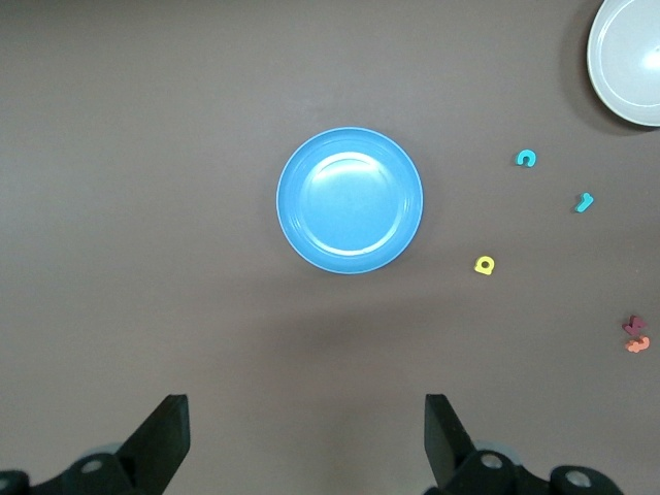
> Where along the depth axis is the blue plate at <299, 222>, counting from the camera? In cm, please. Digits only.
56.0
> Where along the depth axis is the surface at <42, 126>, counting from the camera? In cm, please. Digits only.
56.0
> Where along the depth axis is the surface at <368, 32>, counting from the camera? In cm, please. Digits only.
52.4
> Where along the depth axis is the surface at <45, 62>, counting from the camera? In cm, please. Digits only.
54.6
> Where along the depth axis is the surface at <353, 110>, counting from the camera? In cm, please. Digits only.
54.2
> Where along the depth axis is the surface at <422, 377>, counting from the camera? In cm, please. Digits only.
60.2
